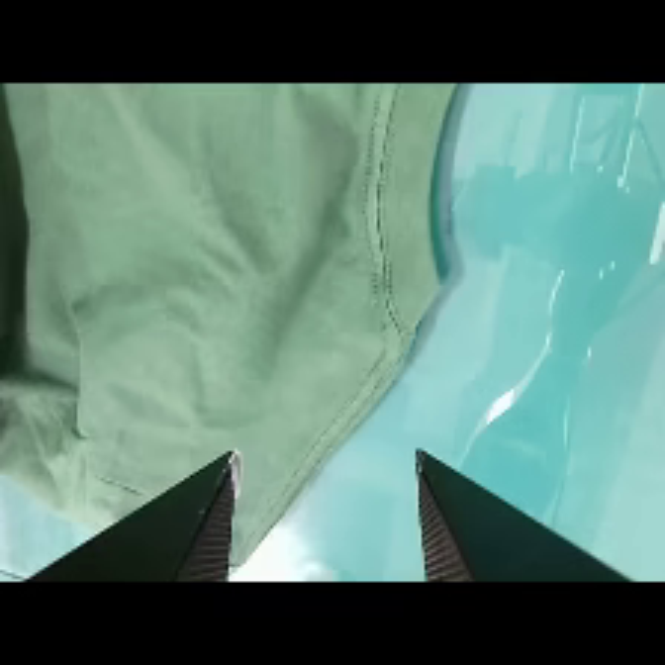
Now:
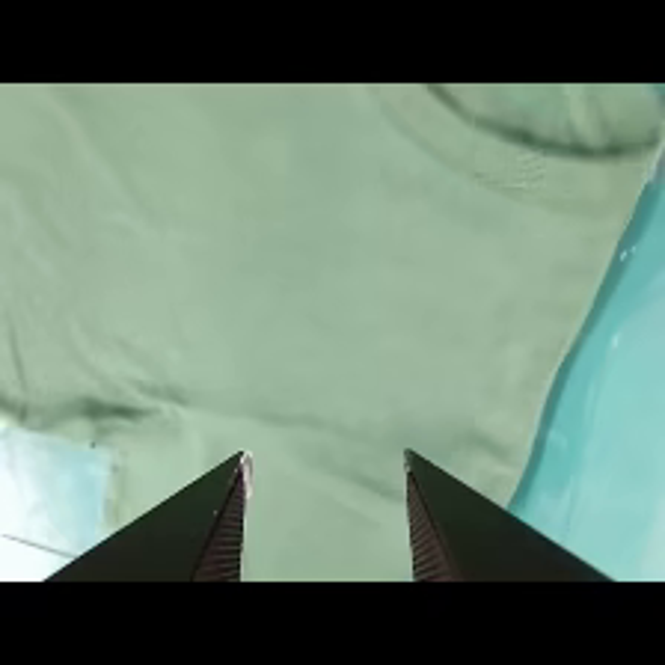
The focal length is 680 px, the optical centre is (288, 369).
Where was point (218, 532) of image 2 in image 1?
on the gripper
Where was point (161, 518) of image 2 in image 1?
on the gripper
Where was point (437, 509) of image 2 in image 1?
on the gripper
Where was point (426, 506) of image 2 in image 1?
on the gripper
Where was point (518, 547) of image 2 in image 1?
on the gripper
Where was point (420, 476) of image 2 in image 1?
on the gripper
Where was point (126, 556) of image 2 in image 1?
on the gripper
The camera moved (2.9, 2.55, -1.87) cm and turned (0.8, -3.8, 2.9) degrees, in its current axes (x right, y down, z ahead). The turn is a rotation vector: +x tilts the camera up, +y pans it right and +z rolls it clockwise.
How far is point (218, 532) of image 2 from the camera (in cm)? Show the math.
Same point in image 1: it moves with the camera, so can't triangulate
Estimated depth ~ 13.3 cm
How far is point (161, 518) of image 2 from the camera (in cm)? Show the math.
Same point in image 1: it moves with the camera, so can't triangulate
Estimated depth ~ 12.7 cm
